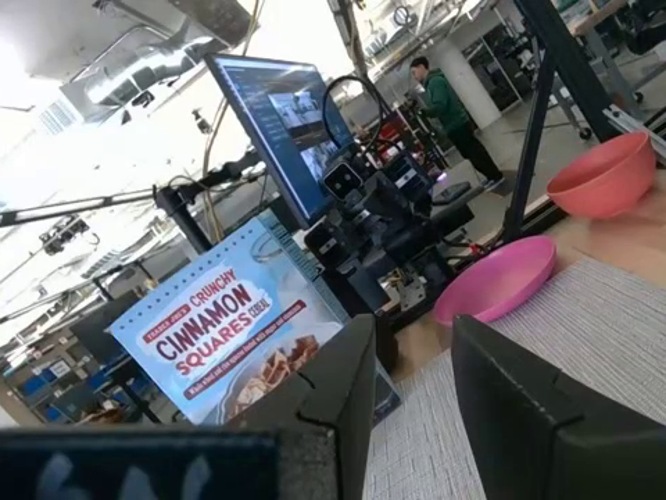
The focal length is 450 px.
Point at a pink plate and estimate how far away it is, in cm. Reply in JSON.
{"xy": [500, 282], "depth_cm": 66.0}
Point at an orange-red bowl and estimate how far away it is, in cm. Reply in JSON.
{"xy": [598, 188], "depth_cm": 58.0}
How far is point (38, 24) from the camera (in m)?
2.783
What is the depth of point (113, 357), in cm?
378.2
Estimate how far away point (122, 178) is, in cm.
453.2
